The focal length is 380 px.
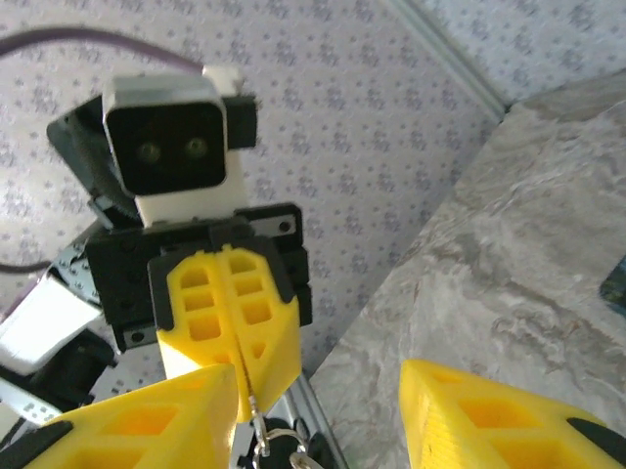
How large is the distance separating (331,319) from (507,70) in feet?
2.062

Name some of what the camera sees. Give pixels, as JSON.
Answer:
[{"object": "key ring", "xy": [269, 435]}]

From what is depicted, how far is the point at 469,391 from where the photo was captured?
7.3cm

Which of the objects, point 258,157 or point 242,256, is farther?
point 258,157

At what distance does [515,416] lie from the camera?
6.9 cm

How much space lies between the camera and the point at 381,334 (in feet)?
2.154

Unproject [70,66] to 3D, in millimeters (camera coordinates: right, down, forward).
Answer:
(-421, -291, 654)

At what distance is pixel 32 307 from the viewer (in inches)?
12.85

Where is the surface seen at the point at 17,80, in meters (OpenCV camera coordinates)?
(-0.501, -0.261, 0.638)

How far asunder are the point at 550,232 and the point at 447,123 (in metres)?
0.420

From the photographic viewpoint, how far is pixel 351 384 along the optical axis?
63.6cm

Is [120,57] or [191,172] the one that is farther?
[120,57]

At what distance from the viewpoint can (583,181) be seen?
50.6 centimetres

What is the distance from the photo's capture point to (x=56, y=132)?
0.225 meters

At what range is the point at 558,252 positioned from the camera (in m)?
0.467

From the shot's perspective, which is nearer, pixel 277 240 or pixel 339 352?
pixel 277 240

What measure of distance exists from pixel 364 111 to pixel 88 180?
0.644 meters

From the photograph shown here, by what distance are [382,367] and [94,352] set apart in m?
0.404
